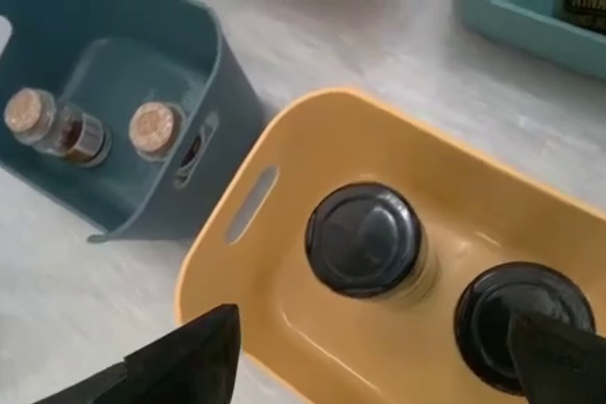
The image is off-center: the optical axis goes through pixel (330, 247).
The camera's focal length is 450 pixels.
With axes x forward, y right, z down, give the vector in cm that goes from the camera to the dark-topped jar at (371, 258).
(15.8, 1.4, 0.4)
